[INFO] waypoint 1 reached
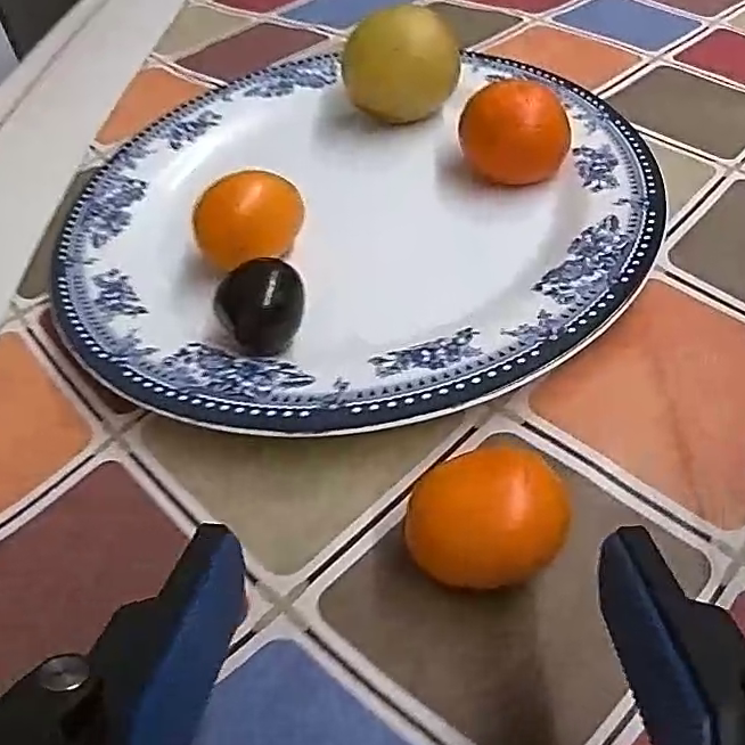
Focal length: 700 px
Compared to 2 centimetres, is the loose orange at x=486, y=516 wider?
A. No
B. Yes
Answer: B.
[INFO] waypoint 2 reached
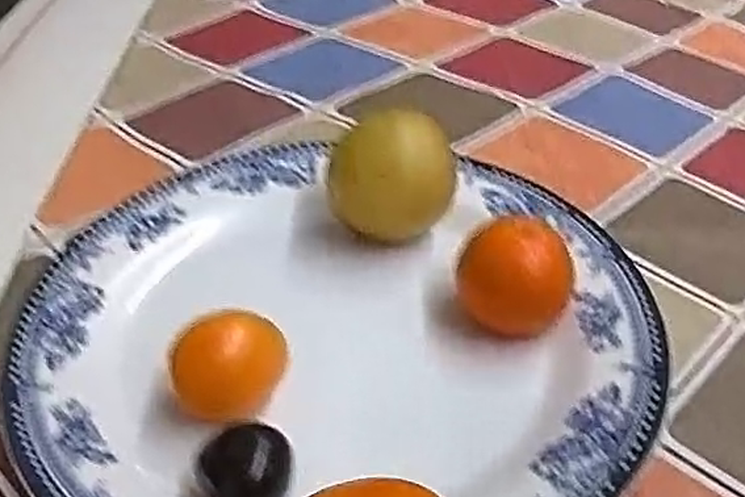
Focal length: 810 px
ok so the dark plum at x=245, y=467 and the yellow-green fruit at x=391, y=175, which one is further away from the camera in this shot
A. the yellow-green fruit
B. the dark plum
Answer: A.
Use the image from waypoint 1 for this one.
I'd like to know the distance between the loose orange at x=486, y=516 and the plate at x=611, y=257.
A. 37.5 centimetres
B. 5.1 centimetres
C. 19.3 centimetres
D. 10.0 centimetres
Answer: D.
